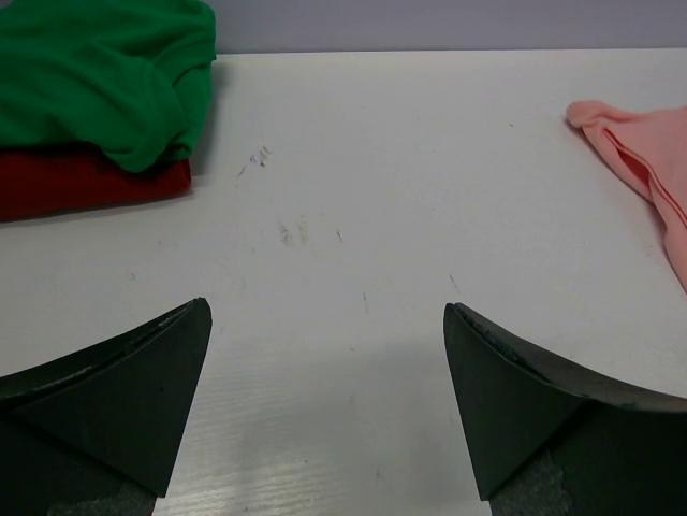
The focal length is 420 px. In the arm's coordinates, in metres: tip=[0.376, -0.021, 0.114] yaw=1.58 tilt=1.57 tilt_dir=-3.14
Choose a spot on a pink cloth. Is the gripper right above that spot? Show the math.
Pink cloth: at (642, 145)
Going straight down, the gripper lands at: (319, 412)
Error right in the picture ≈ 0.290 m
Error up in the picture ≈ 0.250 m
Picture right, in the arm's axes = (cos(yaw), sin(yaw)) = (cos(1.58), sin(1.58)) = (-0.009, 1.000)
Picture up, in the arm's axes = (-sin(yaw), cos(yaw)) = (-1.000, -0.009)
Move = error right · picture right + error up · picture up = 0.290 · (-0.009, 1.000) + 0.250 · (-1.000, -0.009) = (-0.253, 0.288) m
Goal = tip + move = (0.376, -0.021) + (-0.253, 0.288) = (0.123, 0.267) m
Distance to move = √((-0.253)² + 0.288²) = 0.383 m
Lined up (within 0.02 m)? 0.383 ≥ 0.02, so no
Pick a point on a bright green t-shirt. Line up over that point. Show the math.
Bright green t-shirt: at (111, 74)
Going straight down, the gripper lands at: (319, 412)
Error right in the picture ≈ -0.155 m
Error up in the picture ≈ 0.201 m
Picture right, in the arm's axes = (cos(yaw), sin(yaw)) = (cos(1.58), sin(1.58)) = (-0.009, 1.000)
Picture up, in the arm's axes = (-sin(yaw), cos(yaw)) = (-1.000, -0.009)
Move = error right · picture right + error up · picture up = -0.155 · (-0.009, 1.000) + 0.201 · (-1.000, -0.009) = (-0.200, -0.157) m
Goal = tip + move = (0.376, -0.021) + (-0.200, -0.157) = (0.176, -0.178) m
Distance to move = √((-0.200)² + (-0.157)²) = 0.254 m
Lined up to begin with (within 0.02 m)? 0.254 ≥ 0.02, so no
